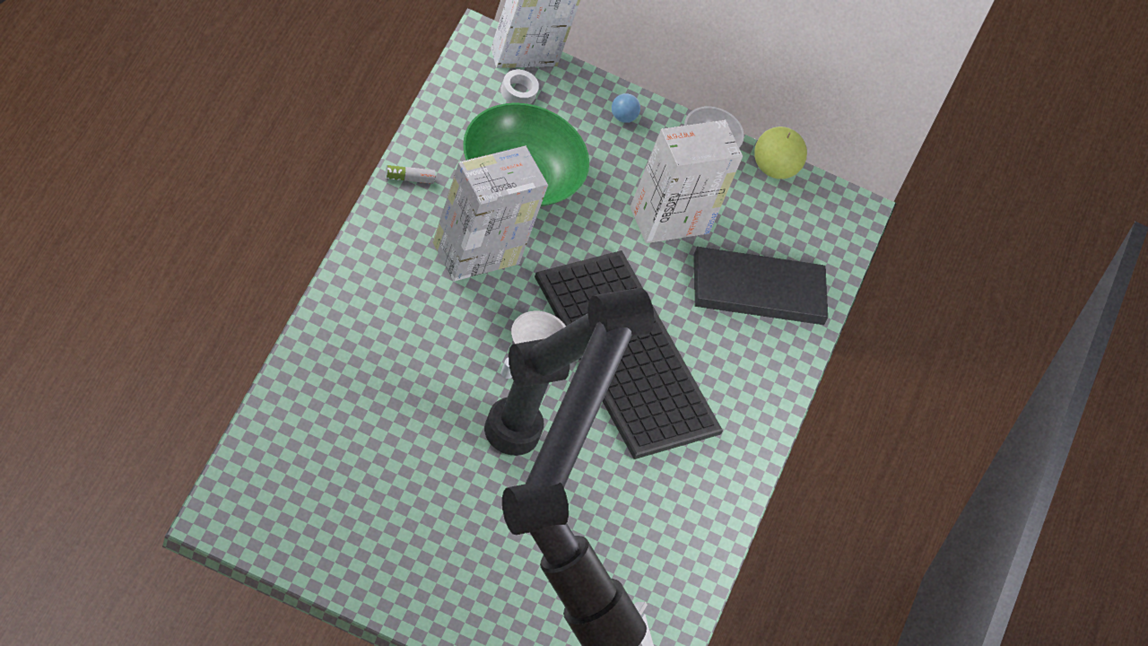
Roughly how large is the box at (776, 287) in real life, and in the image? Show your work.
True size ~ 18.3 cm
Edge pixels: (694, 276), (826, 295)
Size in pixels = sqrt((826 - 694)**2 + (295 - 276)**2) = 133 px
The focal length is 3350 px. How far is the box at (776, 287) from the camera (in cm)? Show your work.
Distance from the camera = focal length * true size / size in pixels = 3350 * 18.3 / 133 = 460.9 cm
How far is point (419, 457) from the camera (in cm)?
421.1
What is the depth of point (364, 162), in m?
5.471
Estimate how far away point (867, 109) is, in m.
5.022
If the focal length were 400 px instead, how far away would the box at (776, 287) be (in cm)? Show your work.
Distance from the camera = focal length * true size / size in pixels = 400 * 18.3 / 133 = 55.0 cm
